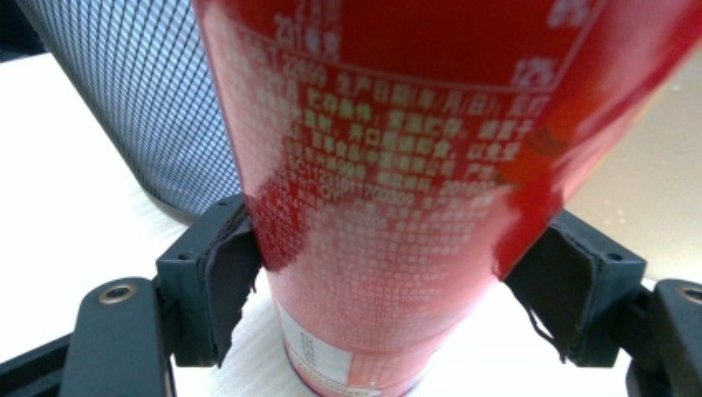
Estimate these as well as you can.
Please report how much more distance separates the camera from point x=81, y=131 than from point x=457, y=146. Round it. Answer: Around 0.24 m
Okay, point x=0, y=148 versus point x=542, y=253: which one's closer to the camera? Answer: Point x=542, y=253
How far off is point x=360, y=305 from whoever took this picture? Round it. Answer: Around 0.07 m
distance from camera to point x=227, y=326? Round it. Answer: Around 0.08 m
